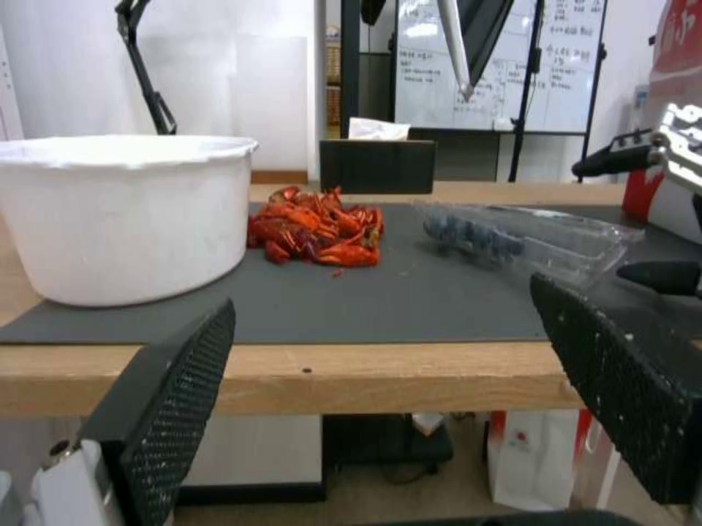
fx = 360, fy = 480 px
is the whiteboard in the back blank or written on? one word written
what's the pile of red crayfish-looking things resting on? a dark grey mat
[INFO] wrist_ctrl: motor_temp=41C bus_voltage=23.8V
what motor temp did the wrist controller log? The wrist controller logged a motor temp of 41 °C.
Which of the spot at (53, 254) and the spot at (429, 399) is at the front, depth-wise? The spot at (429, 399)
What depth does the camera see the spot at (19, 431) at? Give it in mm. Roughly 749 millimetres
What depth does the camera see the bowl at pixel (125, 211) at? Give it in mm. Roughly 270 millimetres
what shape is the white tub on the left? round, narrower at the bottom
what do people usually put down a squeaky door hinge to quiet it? a bit of oil or lubricant
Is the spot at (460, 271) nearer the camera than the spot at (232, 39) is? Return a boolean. True
